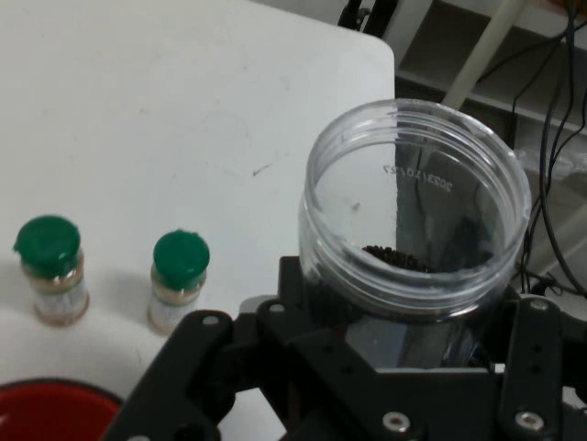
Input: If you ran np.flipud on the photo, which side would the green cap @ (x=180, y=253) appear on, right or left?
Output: left
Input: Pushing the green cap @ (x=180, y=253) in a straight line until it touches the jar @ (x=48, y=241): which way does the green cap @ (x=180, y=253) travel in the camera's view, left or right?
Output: left
